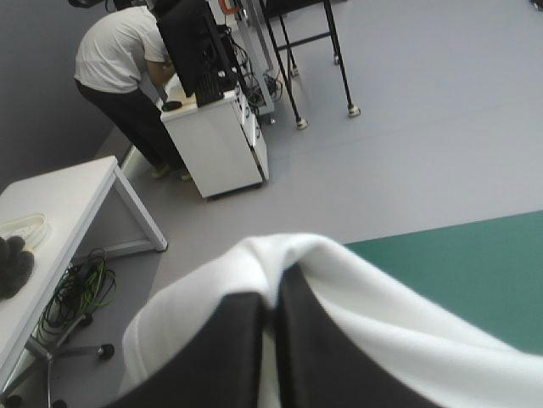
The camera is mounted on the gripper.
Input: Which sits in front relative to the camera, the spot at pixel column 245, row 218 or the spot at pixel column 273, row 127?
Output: spot at pixel column 245, row 218
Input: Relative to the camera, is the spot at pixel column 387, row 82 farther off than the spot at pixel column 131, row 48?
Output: yes
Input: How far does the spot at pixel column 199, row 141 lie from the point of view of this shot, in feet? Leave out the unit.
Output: 7.7
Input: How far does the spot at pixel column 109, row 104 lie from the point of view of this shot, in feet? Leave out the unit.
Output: 7.9
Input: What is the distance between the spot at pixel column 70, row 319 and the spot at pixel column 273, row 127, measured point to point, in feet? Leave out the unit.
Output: 6.1
